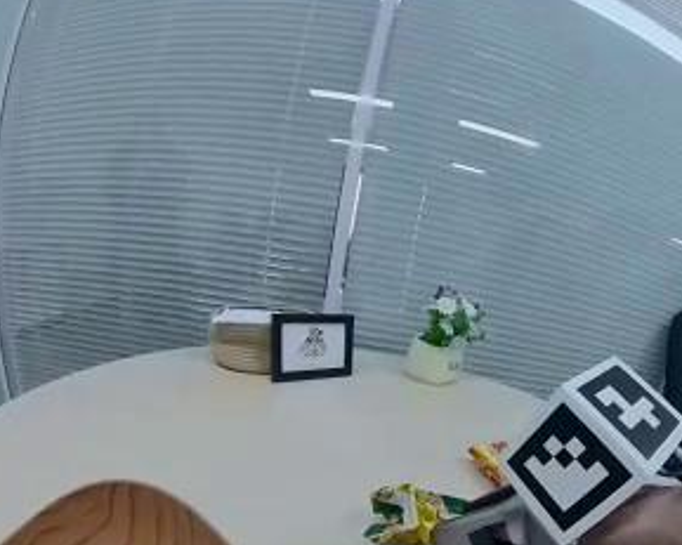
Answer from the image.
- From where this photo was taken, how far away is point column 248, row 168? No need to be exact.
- 868 mm
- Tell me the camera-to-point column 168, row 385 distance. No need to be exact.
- 503 mm
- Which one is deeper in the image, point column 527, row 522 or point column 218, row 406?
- Point column 218, row 406
